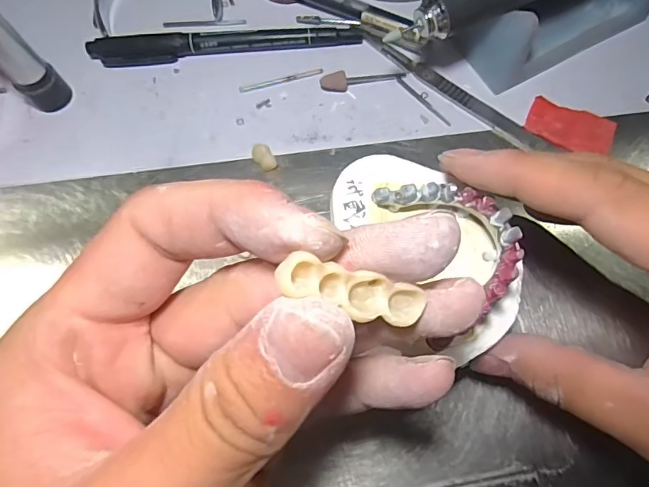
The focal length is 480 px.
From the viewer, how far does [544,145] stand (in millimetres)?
224

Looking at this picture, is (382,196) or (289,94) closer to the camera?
(382,196)

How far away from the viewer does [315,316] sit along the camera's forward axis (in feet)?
0.298

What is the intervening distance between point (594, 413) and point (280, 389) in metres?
0.108

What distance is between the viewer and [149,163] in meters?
0.239

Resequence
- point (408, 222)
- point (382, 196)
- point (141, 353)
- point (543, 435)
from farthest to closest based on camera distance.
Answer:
point (543, 435) → point (382, 196) → point (141, 353) → point (408, 222)

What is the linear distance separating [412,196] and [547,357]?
0.070 meters

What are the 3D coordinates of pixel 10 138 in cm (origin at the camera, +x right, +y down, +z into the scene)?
(-15.1, -5.2, 24.8)

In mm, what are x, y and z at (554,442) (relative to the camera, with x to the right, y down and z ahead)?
(91, 78, 186)

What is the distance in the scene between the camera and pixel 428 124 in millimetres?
237

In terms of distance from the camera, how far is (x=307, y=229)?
0.093 metres

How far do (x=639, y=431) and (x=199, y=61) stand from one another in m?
0.250

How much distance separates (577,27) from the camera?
0.239 meters

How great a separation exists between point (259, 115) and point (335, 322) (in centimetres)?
17.5

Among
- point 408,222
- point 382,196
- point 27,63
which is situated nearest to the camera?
point 408,222

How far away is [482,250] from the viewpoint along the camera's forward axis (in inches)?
6.60

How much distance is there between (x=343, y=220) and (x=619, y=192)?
87 mm

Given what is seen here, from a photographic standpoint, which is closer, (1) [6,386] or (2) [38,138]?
(1) [6,386]

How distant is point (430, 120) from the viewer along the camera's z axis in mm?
237

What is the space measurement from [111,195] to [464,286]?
0.595 feet

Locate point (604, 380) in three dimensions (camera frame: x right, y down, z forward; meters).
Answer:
(0.088, 0.043, 0.145)

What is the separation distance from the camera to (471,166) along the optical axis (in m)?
0.152

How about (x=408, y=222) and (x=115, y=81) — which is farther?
(x=115, y=81)
